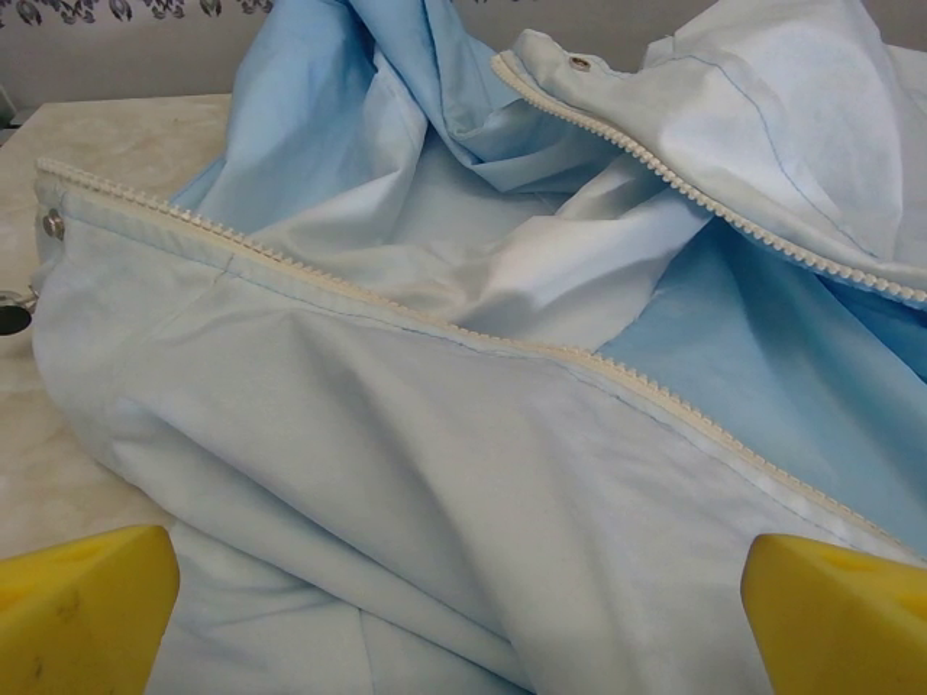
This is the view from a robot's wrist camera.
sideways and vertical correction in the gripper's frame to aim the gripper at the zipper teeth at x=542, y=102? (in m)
0.033 m to the right, 0.062 m up
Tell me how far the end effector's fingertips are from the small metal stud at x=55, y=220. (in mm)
roughly 175 mm
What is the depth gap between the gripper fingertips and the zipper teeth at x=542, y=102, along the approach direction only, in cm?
roughly 17.6 cm
